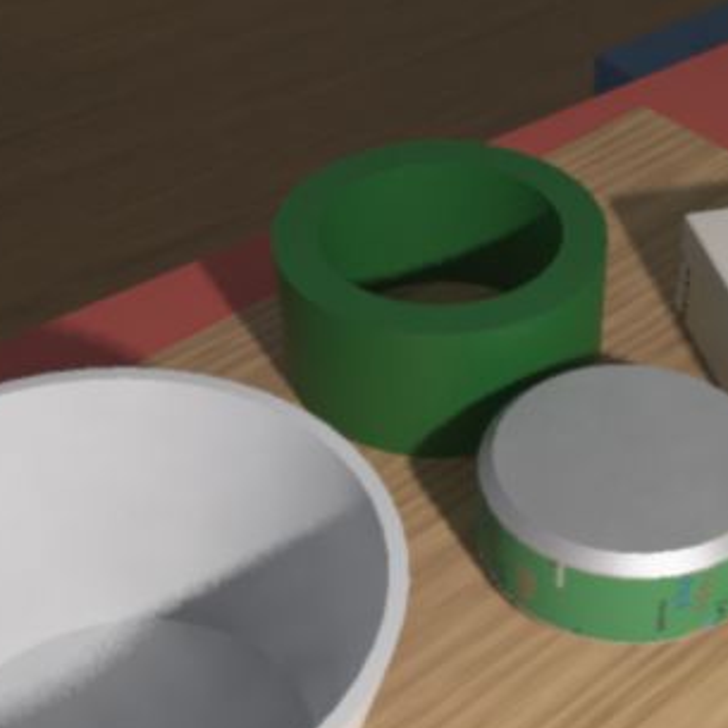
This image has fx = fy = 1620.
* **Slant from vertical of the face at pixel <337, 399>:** 0°
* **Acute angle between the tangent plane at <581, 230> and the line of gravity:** 90°
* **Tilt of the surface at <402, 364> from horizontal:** 90°
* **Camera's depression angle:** 39°
